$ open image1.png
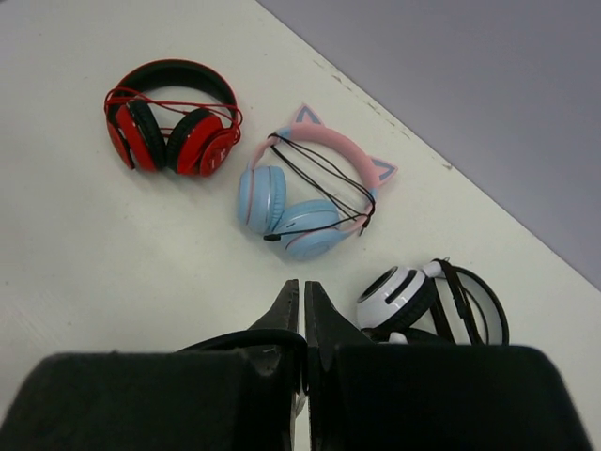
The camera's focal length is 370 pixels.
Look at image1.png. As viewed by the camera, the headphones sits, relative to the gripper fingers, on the left.
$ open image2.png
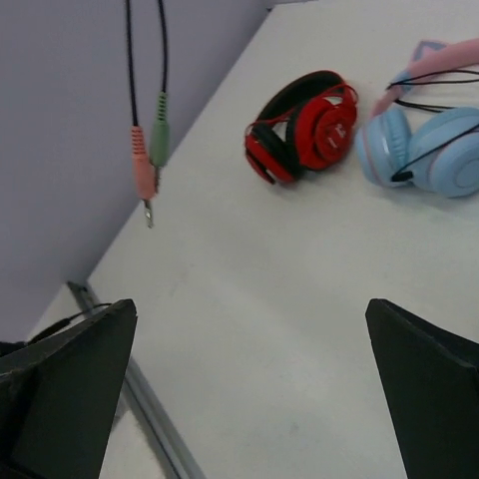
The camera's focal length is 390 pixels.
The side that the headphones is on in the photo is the right.
